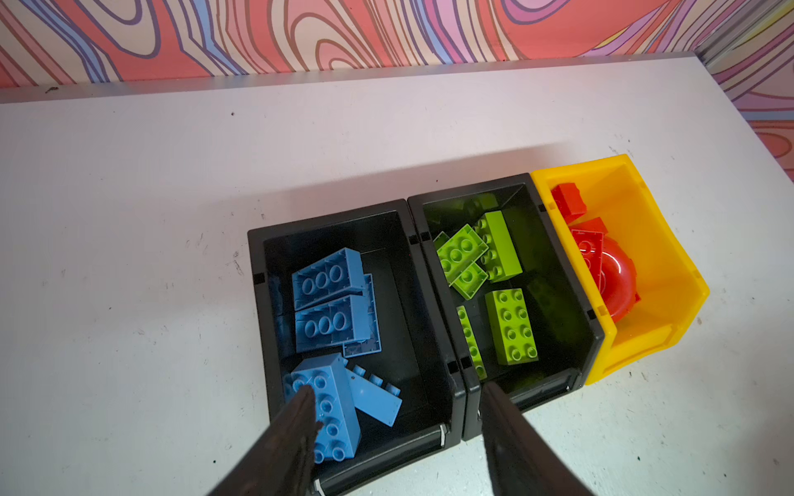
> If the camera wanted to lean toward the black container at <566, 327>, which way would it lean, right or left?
right
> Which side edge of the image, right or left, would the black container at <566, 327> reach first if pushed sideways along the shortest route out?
right
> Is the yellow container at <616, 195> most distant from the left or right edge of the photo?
left
